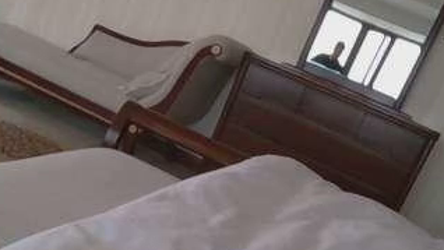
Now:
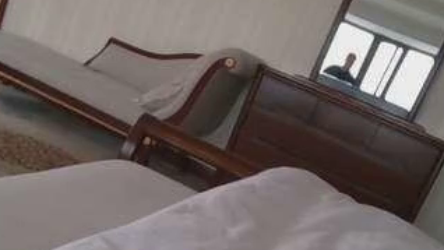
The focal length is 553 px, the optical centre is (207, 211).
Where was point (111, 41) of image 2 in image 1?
[96, 28]
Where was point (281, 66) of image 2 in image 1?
[268, 54]
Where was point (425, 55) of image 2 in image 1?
[412, 43]
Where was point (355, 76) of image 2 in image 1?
[343, 64]
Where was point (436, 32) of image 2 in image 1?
[423, 21]
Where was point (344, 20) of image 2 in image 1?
[331, 8]
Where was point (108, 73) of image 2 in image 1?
[93, 60]
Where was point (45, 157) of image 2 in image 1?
[30, 145]
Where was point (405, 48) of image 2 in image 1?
[393, 36]
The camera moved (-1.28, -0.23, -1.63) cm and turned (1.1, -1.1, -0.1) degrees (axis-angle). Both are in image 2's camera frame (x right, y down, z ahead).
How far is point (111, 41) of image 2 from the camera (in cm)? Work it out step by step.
Match in image 1: (96, 28)
Lens distortion: small
With the camera's turn undone = (96, 28) rotated by (-1.1, 1.1, 0.1) degrees = (108, 40)
Parallax in x = 108 − 111 = -3 px, too small to triangulate
Depth ≈ 372.7 cm
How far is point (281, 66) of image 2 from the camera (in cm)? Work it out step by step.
Match in image 1: (268, 54)
Lens distortion: small
With the camera's turn undone = (268, 54) rotated by (-1.1, 1.1, 0.1) degrees = (279, 65)
Parallax in x = 279 − 281 = -2 px, too small to triangulate
Depth ≈ 348.8 cm
